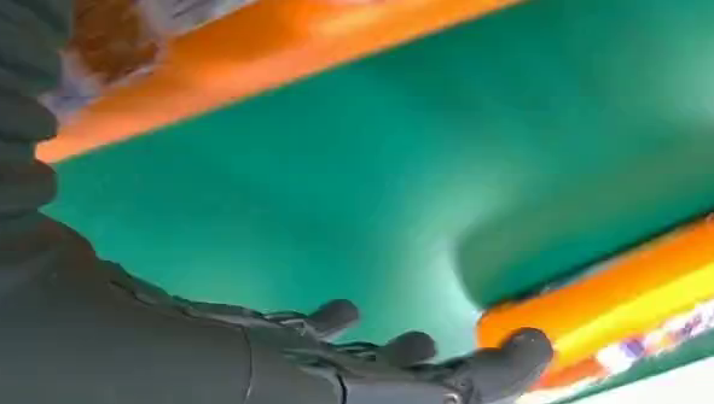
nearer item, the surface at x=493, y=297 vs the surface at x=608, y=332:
The surface at x=608, y=332.
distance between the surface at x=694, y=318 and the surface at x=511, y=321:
11.9 cm.
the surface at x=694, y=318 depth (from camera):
31.1 cm.
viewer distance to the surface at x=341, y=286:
37.0 cm.
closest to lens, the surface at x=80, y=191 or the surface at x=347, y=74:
The surface at x=347, y=74.
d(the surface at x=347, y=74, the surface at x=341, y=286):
19.0 cm.
